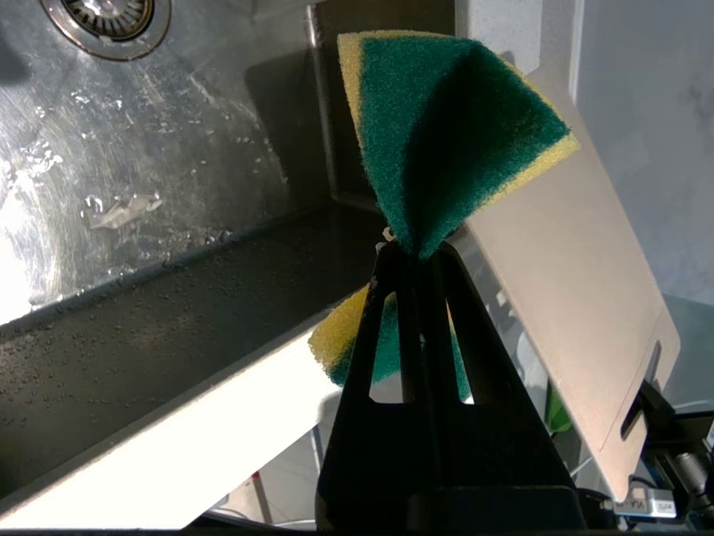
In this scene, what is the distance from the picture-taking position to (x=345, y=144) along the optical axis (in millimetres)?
647

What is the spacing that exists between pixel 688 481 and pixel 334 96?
58.5 centimetres

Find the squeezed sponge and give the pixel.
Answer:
(448, 126)

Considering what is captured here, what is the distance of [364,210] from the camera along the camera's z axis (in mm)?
649

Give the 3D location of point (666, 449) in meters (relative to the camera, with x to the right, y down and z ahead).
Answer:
(0.309, 0.181, 0.466)

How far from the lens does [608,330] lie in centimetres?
43.5

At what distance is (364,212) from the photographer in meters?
0.644

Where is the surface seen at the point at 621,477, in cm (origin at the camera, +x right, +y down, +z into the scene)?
(24.8, 19.6, 43.9)

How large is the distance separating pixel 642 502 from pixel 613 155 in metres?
0.404

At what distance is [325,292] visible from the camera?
47.3 cm

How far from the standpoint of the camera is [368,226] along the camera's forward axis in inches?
23.83

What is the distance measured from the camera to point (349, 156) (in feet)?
2.133

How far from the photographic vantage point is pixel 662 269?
60.9 centimetres
